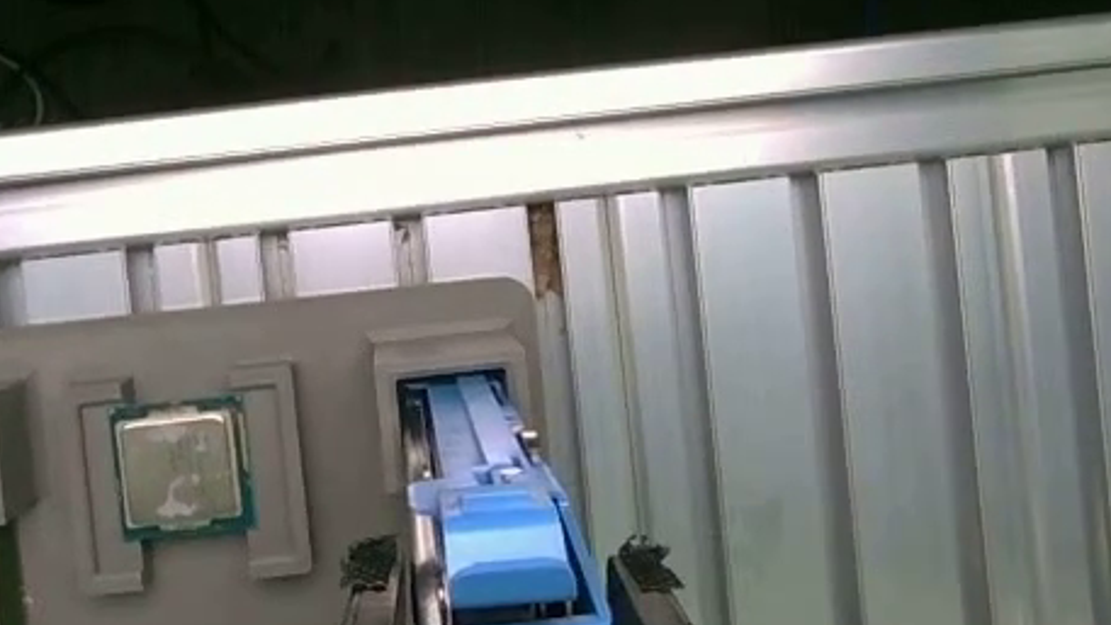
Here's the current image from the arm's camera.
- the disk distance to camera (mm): 128
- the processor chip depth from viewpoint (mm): 264
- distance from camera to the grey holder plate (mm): 278
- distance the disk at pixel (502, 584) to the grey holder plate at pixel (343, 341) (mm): 153
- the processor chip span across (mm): 37
